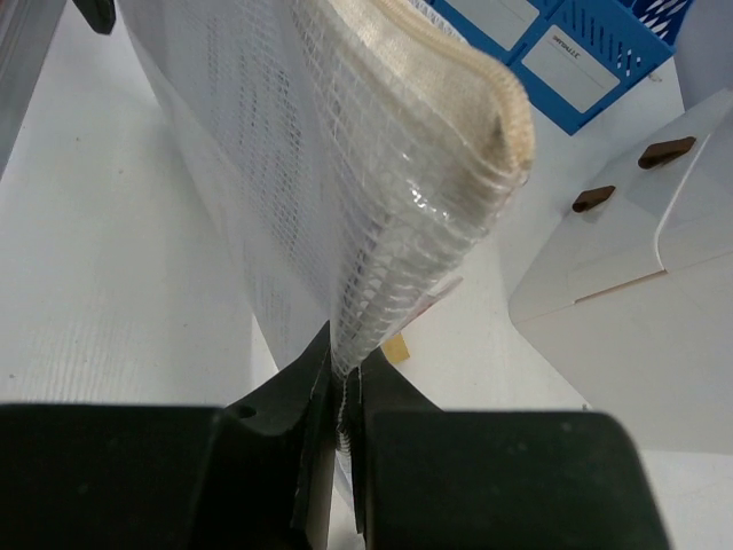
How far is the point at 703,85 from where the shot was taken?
58.4 centimetres

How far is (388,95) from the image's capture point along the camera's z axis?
0.225 feet

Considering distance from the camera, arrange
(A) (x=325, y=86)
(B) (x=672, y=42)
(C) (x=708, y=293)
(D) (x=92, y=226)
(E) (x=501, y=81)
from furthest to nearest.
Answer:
(B) (x=672, y=42), (D) (x=92, y=226), (C) (x=708, y=293), (A) (x=325, y=86), (E) (x=501, y=81)

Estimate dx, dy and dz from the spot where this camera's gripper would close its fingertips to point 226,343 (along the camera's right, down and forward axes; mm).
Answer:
(-94, 27, 169)

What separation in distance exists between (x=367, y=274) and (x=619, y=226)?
31.7cm

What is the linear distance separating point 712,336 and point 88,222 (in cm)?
41.7

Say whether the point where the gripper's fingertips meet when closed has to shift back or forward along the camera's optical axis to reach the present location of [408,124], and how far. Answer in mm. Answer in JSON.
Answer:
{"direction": "back", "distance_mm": 83}

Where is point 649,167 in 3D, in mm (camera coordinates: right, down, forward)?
(233, -94, 365)

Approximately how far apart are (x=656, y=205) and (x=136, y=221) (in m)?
0.366

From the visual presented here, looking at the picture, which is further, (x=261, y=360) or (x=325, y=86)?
(x=261, y=360)

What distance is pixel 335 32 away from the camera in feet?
0.247

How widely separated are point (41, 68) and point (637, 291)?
45.3 centimetres

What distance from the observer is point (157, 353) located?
0.989 ft

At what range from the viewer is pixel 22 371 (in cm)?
27.4

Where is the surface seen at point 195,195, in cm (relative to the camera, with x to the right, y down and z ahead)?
(-13.1, -6.6, 34.2)

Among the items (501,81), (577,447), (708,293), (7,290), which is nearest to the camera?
(577,447)

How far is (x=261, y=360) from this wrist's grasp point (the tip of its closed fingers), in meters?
0.191

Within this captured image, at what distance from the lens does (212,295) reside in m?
0.325

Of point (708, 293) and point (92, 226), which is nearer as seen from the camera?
point (708, 293)

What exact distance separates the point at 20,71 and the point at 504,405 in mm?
460

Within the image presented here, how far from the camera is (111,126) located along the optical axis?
33.7 centimetres

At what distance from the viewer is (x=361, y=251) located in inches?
3.21

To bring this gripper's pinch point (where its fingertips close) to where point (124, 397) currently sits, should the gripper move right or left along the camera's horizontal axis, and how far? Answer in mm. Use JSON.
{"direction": "left", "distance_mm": 151}

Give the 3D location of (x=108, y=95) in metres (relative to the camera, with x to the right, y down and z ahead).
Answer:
(-0.200, -0.144, 0.343)

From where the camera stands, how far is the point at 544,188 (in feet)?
1.531

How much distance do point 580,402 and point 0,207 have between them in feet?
1.567

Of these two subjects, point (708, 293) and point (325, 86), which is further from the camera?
point (708, 293)
